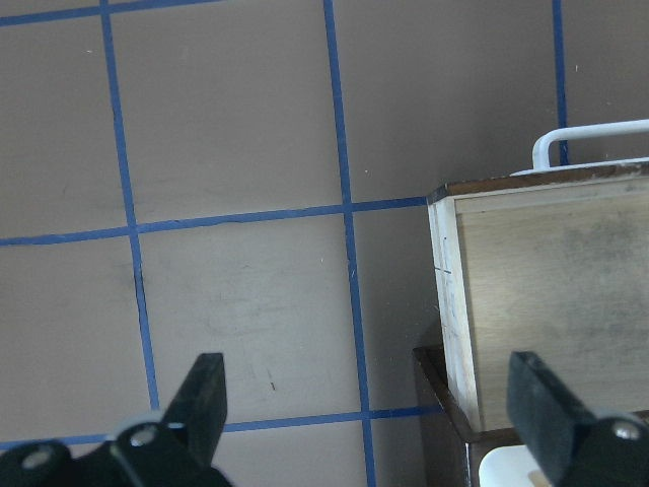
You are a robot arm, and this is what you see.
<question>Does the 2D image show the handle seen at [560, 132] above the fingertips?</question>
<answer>yes</answer>
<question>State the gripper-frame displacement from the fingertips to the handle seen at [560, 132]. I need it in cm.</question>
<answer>15.9 right, 7.9 up and 23.0 forward</answer>
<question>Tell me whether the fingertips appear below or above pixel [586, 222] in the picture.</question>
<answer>below</answer>
